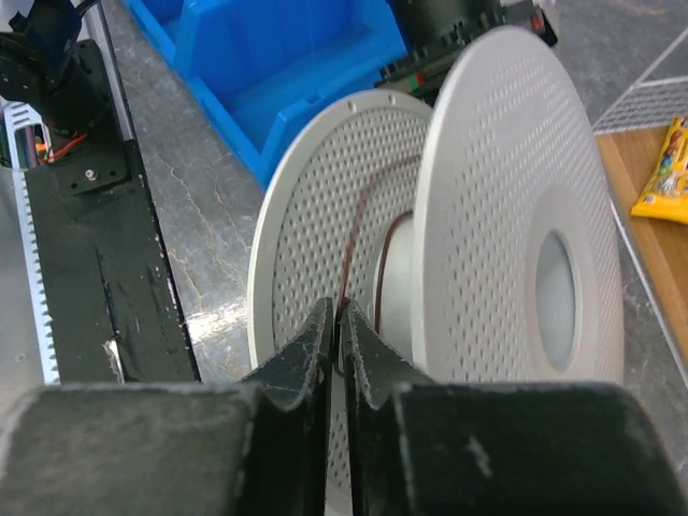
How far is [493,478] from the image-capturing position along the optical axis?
0.030 meters

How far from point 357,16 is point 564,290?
1.417 feet

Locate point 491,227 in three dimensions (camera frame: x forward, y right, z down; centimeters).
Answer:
(12.3, 4.4, -0.9)

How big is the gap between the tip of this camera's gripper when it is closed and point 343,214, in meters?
0.037

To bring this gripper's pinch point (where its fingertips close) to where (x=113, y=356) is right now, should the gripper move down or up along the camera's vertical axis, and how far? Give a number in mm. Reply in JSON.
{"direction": "down", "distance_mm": 70}

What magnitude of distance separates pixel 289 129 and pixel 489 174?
0.246 meters

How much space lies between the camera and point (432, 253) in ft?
0.329

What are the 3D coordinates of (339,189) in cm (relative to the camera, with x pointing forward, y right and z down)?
(15.9, -0.1, -2.6)

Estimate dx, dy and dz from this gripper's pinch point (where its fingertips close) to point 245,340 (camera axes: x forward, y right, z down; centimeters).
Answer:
(23.7, -8.6, 5.7)

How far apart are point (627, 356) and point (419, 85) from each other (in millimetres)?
323

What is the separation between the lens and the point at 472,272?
0.113 m

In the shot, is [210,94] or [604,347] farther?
[210,94]

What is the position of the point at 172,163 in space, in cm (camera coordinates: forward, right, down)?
(44.5, -18.0, -10.1)

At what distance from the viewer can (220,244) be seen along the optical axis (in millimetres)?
416

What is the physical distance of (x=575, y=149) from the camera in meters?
0.175

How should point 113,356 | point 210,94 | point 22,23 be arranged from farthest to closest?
point 210,94, point 113,356, point 22,23

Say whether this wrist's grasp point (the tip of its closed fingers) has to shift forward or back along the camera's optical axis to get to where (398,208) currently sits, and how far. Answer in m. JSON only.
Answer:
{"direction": "forward", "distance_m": 0.030}

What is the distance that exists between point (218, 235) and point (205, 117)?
143 millimetres

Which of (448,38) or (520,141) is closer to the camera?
(520,141)

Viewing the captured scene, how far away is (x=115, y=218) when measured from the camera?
42.2 cm

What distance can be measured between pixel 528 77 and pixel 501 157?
39 mm

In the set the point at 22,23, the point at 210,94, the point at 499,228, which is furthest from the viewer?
the point at 210,94

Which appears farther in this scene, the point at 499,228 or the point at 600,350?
the point at 600,350

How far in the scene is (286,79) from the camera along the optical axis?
18.71 inches

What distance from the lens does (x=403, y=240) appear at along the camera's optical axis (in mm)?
175

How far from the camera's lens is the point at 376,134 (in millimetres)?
176

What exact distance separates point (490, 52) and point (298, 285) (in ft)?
0.313
